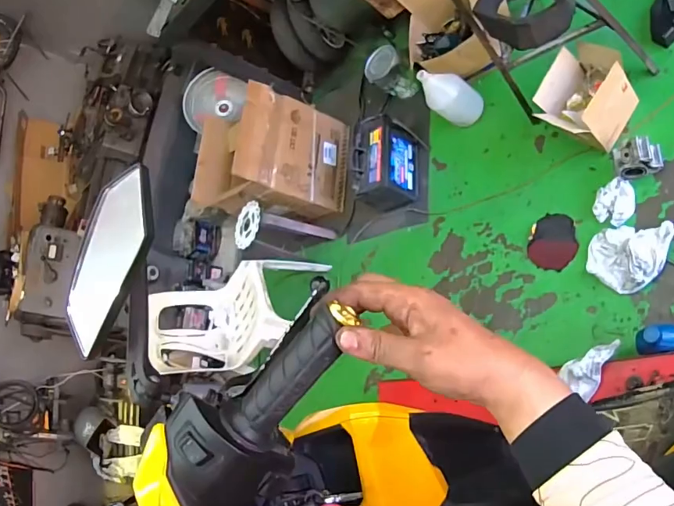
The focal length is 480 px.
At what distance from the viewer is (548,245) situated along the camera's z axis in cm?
132.1

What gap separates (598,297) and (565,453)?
1023mm

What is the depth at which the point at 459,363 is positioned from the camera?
301 mm

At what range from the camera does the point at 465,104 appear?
1565mm

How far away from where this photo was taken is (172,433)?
341 millimetres

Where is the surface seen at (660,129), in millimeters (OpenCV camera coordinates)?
(882, -370, 1091)

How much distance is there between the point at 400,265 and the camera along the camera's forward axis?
1.760 metres

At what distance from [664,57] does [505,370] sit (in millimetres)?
1358

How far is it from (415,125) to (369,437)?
1543mm

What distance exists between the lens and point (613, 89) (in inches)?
42.86

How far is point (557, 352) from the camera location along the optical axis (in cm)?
124.6

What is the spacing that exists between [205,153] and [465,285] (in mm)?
1270

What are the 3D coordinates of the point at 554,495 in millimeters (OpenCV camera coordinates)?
(141, 165, 271)

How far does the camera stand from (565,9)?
1.097 metres

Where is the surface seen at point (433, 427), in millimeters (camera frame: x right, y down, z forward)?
(135, 253, 655)

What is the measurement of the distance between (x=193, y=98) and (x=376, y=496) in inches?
93.56

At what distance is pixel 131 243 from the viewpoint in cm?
32.1
